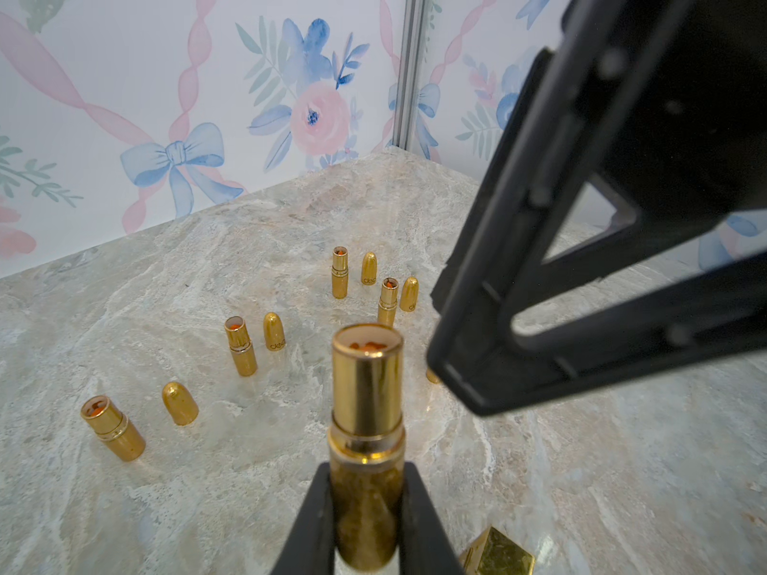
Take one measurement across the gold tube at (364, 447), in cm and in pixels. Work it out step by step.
Physical span ≈ 1.8 cm
Opposite edges: (329, 448), (404, 446)
Span in pixels = sqrt((404 - 329)^2 + (448 - 446)^2) = 75 px
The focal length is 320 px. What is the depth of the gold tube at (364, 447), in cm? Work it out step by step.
Depth = focal length * physical span / span in pixels = 320 * 1.8 / 75 = 7.7 cm
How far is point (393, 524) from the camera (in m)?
0.071
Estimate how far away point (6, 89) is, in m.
0.332
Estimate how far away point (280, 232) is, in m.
0.485
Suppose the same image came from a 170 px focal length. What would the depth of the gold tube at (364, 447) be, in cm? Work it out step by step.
Depth = focal length * physical span / span in pixels = 170 * 1.8 / 75 = 4.1 cm
